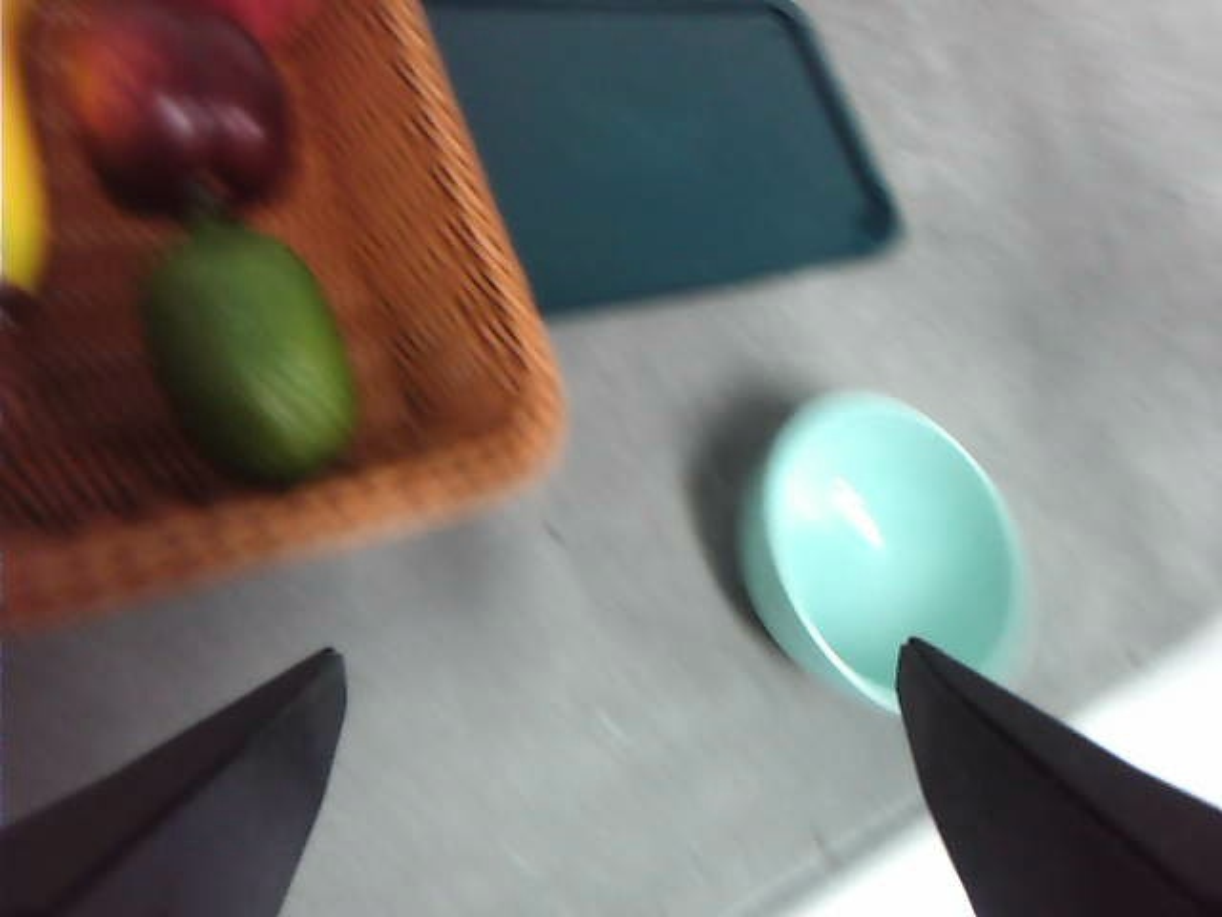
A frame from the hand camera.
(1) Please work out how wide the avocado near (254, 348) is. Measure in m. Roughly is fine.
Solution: 0.05
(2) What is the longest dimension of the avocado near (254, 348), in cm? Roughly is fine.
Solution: 8
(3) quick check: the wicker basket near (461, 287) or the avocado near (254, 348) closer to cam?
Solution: avocado
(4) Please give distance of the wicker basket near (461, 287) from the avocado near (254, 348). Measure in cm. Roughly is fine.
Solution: 8
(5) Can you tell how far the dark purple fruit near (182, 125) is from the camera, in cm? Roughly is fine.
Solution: 26
